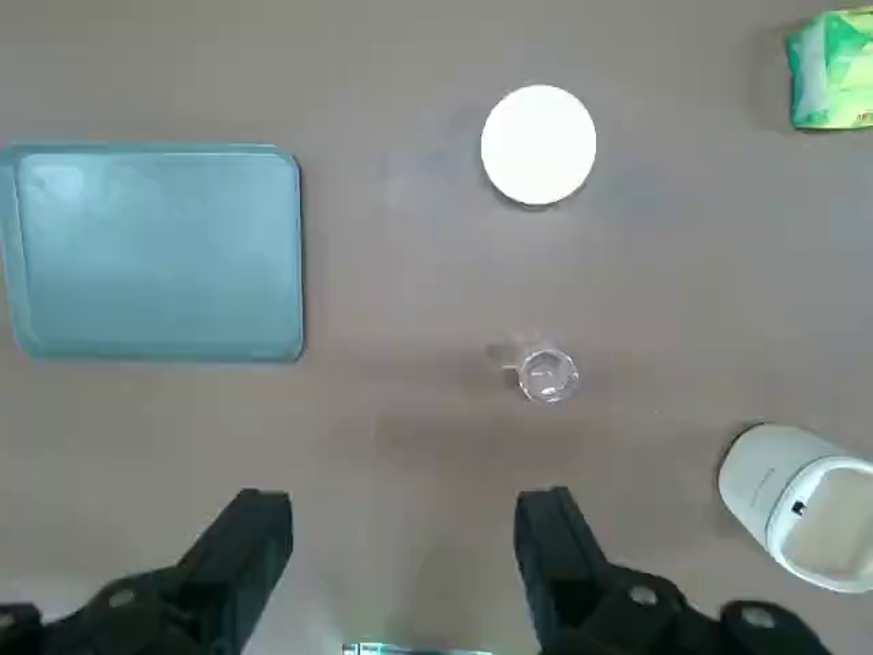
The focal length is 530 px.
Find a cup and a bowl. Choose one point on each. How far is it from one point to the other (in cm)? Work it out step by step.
Cup: at (549, 374), depth ≈ 63.0 cm
Bowl: at (540, 146), depth ≈ 55.6 cm
Offset in the image plane ≈ 24.7 cm
Depth offset = 63.0 − 55.6 = 7.4 cm
Total distance = √(offset in the image plane² + depth offset²) = √(24.7² + 7.4²) = 25.8 cm
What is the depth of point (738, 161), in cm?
58.5
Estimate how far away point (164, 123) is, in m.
0.593
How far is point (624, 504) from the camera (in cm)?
65.4
